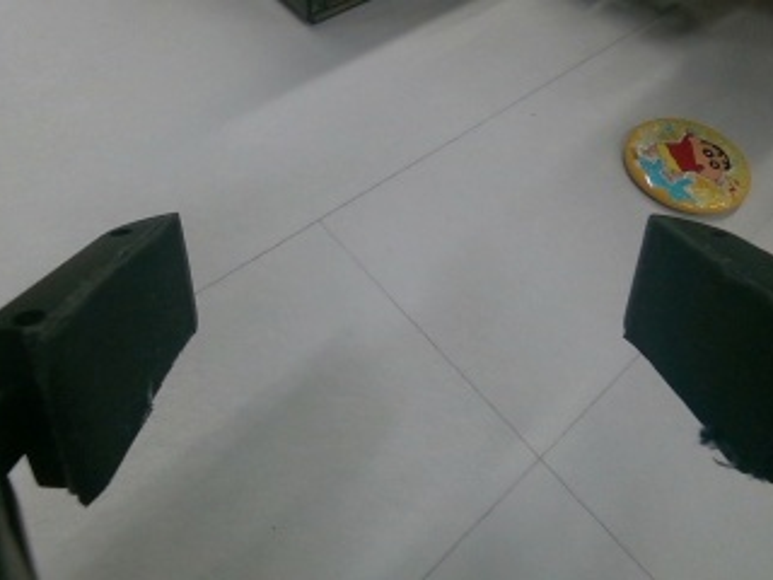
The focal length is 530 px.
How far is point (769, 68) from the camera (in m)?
0.225
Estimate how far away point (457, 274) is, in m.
0.158
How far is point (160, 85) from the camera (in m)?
0.184
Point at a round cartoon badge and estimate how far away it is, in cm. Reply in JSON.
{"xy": [684, 163], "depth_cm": 18.2}
